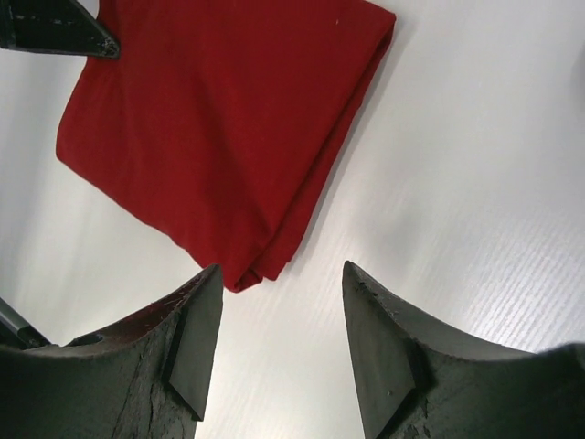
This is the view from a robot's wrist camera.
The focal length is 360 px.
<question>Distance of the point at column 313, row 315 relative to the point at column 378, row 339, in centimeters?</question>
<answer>About 18.3 centimeters</answer>
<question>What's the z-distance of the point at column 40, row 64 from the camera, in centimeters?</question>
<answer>About 38.1 centimeters</answer>
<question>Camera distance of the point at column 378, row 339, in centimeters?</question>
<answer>About 9.1 centimeters</answer>
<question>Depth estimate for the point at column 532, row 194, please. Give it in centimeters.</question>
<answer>About 20.8 centimeters</answer>
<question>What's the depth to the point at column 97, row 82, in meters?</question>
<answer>About 0.330 meters</answer>
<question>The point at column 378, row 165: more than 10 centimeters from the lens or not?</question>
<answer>Yes</answer>
